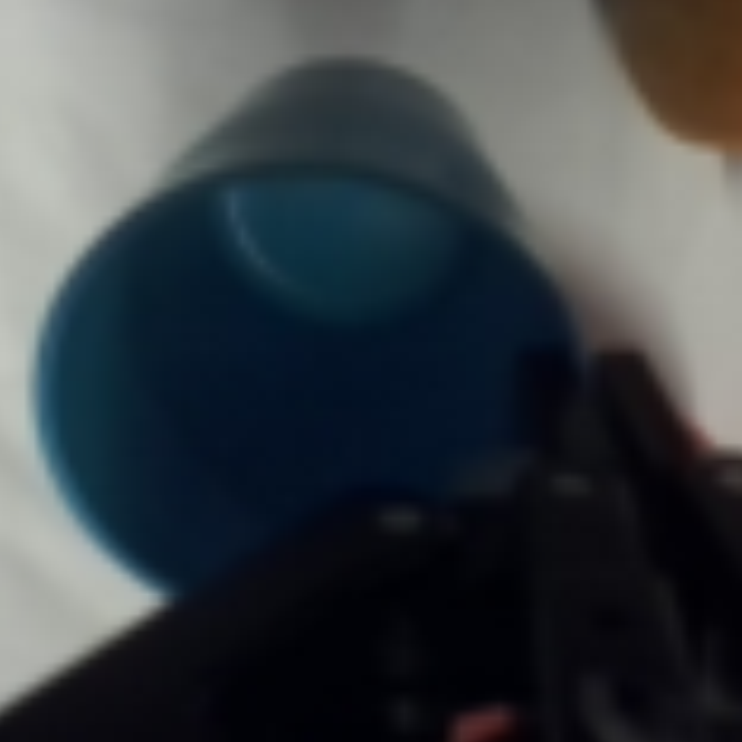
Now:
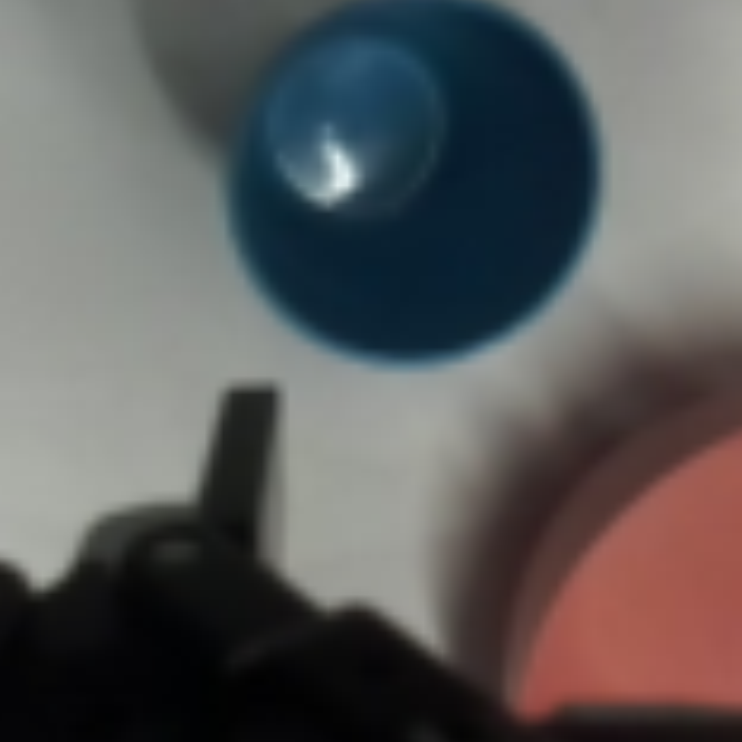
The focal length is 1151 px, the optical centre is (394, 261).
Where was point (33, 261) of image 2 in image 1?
out of view
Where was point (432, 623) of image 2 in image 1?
hidden
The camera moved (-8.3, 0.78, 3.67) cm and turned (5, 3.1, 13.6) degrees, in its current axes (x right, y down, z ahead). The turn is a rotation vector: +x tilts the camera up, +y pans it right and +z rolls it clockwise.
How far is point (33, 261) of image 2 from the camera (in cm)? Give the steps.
Same point in image 1: out of view, so can't triangulate
Estimated depth ≈ 30.7 cm
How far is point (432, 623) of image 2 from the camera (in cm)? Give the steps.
Same point in image 1: hidden, so can't triangulate
Estimated depth ≈ 35.6 cm
